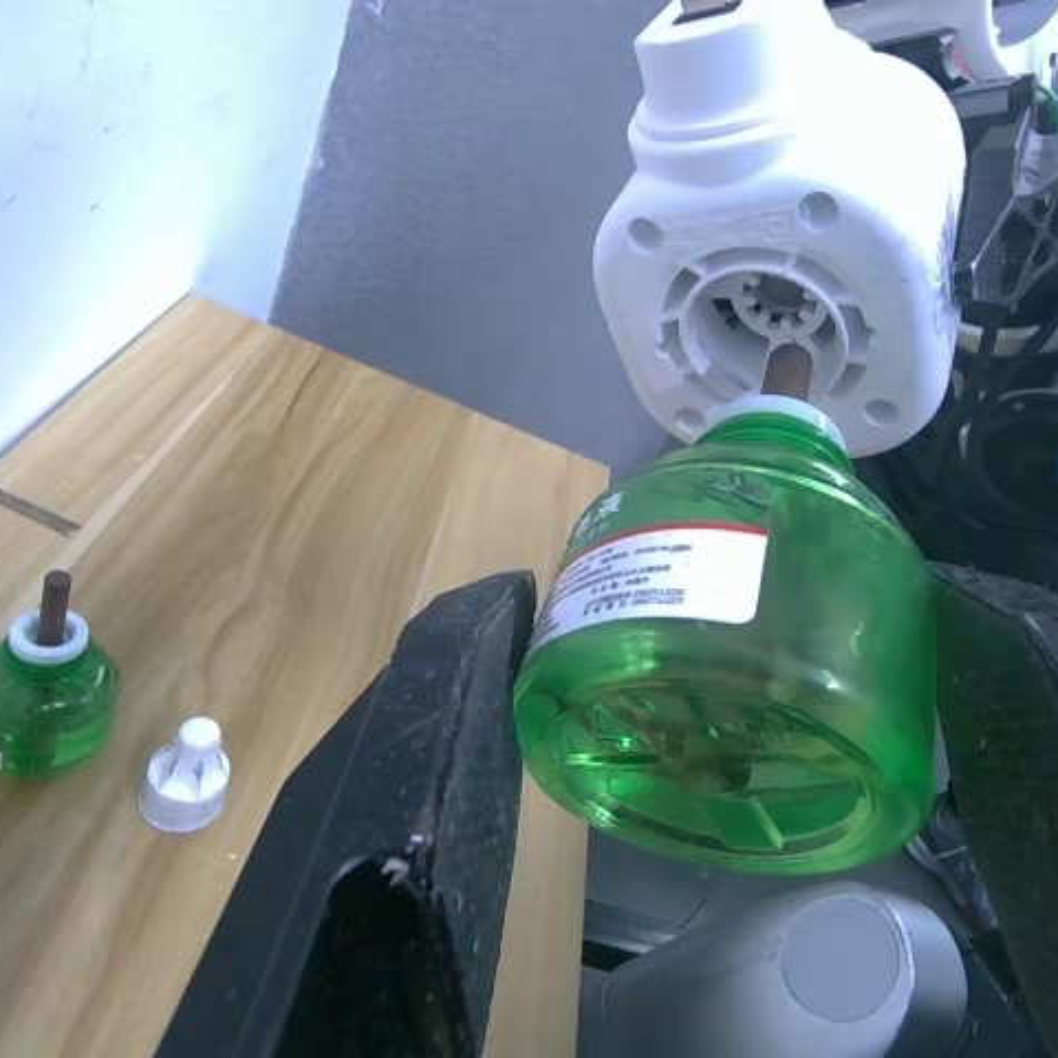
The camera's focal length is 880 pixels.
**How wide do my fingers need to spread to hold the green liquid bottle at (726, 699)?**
0.041m

